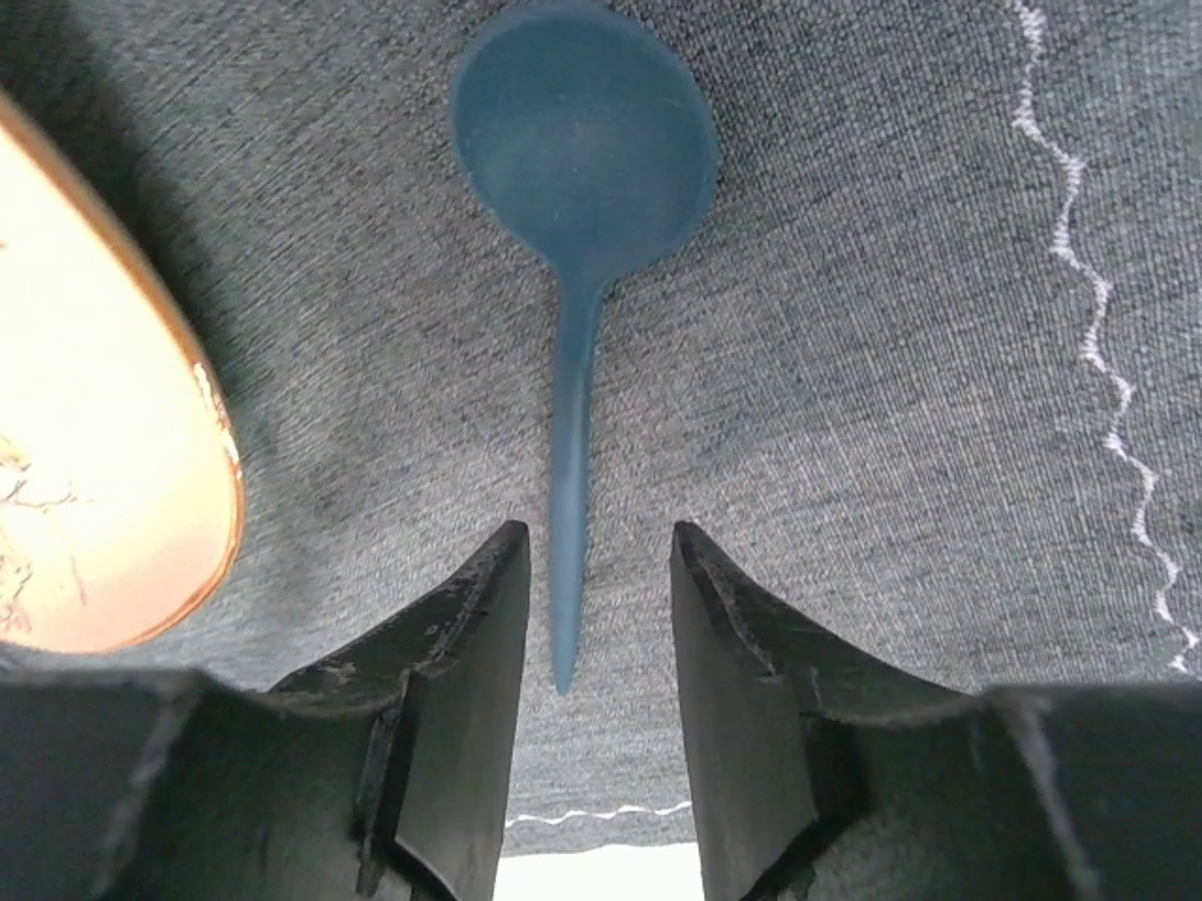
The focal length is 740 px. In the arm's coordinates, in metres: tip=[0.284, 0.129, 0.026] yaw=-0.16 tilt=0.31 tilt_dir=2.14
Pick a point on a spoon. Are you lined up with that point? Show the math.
Spoon: at (586, 136)
Where the gripper would land: (614, 480)
Error right in the image ≈ -0.004 m
Error up in the image ≈ 0.074 m
Image right, in the arm's axes = (cos(yaw), sin(yaw)) = (cos(-0.16), sin(-0.16)) = (0.987, -0.159)
Image up, in the arm's axes = (-sin(yaw), cos(yaw)) = (0.159, 0.987)
Move = error right · image right + error up · image up = -0.004 · (0.987, -0.159) + 0.074 · (0.159, 0.987) = (0.008, 0.074) m
Target = tip + move = (0.284, 0.129) + (0.008, 0.074) = (0.292, 0.203) m
Length of the move = √(0.008² + 0.074²) = 0.074 m
Lined up (within 0.02 m)? 0.074 ≥ 0.02, so no
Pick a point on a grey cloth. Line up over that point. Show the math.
Grey cloth: at (853, 385)
Where the gripper would land: (614, 480)
Error right in the image ≈ 0.046 m
Error up in the image ≈ 0.032 m
Image right, in the arm's axes = (cos(yaw), sin(yaw)) = (cos(-0.16), sin(-0.16)) = (0.987, -0.159)
Image up, in the arm's axes = (-sin(yaw), cos(yaw)) = (0.159, 0.987)
Move = error right · image right + error up · image up = 0.046 · (0.987, -0.159) + 0.032 · (0.159, 0.987) = (0.050, 0.024) m
Target = tip + move = (0.284, 0.129) + (0.050, 0.024) = (0.334, 0.153) m
Length of the move = √(0.050² + 0.024²) = 0.055 m
Lined up before the move (within 0.02 m)? 0.055 ≥ 0.02, so no
